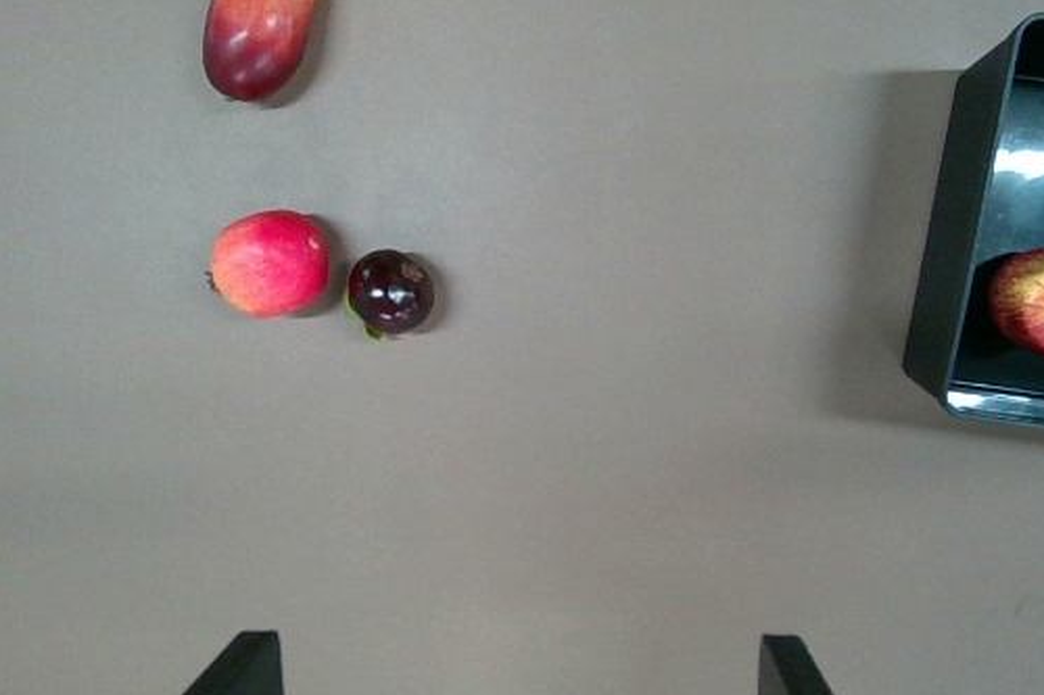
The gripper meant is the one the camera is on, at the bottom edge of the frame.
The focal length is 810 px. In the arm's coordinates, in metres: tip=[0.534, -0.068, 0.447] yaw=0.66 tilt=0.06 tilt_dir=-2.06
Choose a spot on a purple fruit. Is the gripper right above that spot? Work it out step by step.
Purple fruit: pixel (389, 291)
Where the gripper would land: (592, 383)
Error right in the picture ≈ -0.137 m
Error up in the picture ≈ 0.073 m
Picture right, in the arm's axes = (cos(yaw), sin(yaw)) = (cos(0.66), sin(0.66)) = (0.790, 0.613)
Picture up, in the arm's axes = (-sin(yaw), cos(yaw)) = (-0.613, 0.790)
Move = error right × picture right + error up × picture up = -0.137 × (0.790, 0.613) + 0.073 × (-0.613, 0.790) = (-0.153, -0.026) m
Target = tip + move = (0.534, -0.068) + (-0.153, -0.026) = (0.381, -0.094) m
Length of the move = √((-0.153)² + (-0.026)²) = 0.155 m
Lined up (within 0.02 m)? 0.155 ≥ 0.02, so no
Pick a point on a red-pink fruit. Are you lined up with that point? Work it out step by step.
Red-pink fruit: pixel (270, 264)
Where the gripper would land: (592, 383)
Error right in the picture ≈ -0.213 m
Error up in the picture ≈ 0.094 m
Picture right, in the arm's axes = (cos(yaw), sin(yaw)) = (cos(0.66), sin(0.66)) = (0.790, 0.613)
Picture up, in the arm's axes = (-sin(yaw), cos(yaw)) = (-0.613, 0.790)
Move = error right × picture right + error up × picture up = -0.213 × (0.790, 0.613) + 0.094 × (-0.613, 0.790) = (-0.226, -0.056) m
Target = tip + move = (0.534, -0.068) + (-0.226, -0.056) = (0.308, -0.124) m
Length of the move = √((-0.226)² + (-0.056)²) = 0.233 m
Lined up (within 0.02 m)? 0.233 ≥ 0.02, so no
